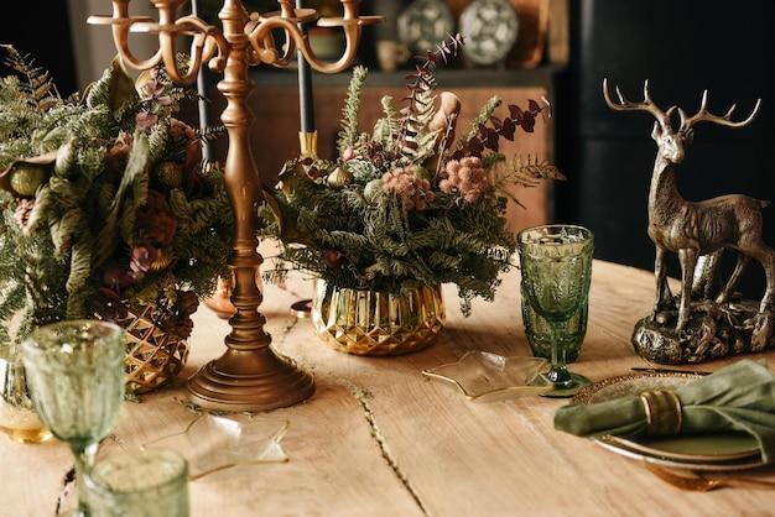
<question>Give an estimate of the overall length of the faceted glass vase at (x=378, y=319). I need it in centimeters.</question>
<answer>Roughly 14.0 cm.</answer>
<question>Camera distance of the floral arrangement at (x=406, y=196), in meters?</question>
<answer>Somewhere near 1.558 m.</answer>
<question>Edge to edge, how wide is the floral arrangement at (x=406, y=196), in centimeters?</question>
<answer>Roughly 33.9 cm.</answer>
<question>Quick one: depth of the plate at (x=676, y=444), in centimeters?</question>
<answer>The depth is 140.8 cm.</answer>
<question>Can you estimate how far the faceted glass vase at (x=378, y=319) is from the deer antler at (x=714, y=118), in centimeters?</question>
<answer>Around 40.3 cm, point to point.</answer>
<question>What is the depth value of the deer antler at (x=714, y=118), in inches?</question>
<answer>61.4 in, roughly.</answer>
